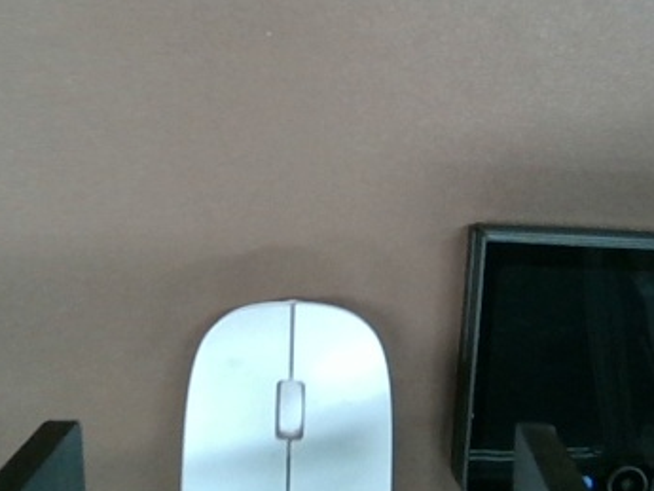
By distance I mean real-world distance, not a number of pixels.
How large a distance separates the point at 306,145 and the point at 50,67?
74 millimetres

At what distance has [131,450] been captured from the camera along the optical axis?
0.22m

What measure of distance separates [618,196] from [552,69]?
0.140 ft

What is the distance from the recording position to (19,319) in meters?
0.21

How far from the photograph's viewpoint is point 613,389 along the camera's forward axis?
210 millimetres

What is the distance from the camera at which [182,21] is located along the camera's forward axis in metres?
0.20

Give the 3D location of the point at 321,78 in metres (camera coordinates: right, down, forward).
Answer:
(-0.002, -0.048, 0.206)

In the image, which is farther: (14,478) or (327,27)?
(327,27)

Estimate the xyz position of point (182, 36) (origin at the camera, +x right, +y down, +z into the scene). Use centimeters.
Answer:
(-4.0, -5.9, 20.3)

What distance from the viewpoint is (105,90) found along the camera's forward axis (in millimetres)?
204

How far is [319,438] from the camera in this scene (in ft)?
0.65

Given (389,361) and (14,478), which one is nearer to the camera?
(14,478)

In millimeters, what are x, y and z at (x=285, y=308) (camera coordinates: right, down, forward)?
(-11, 17, 202)

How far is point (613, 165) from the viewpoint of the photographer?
0.700 feet

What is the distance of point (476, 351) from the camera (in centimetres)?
20.6

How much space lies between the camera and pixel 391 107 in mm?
208

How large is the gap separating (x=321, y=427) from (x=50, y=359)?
0.265ft

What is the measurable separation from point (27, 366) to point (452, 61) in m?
0.15

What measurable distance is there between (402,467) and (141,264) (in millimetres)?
97

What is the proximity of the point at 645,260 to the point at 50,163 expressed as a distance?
0.556 feet

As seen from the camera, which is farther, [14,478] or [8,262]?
[8,262]
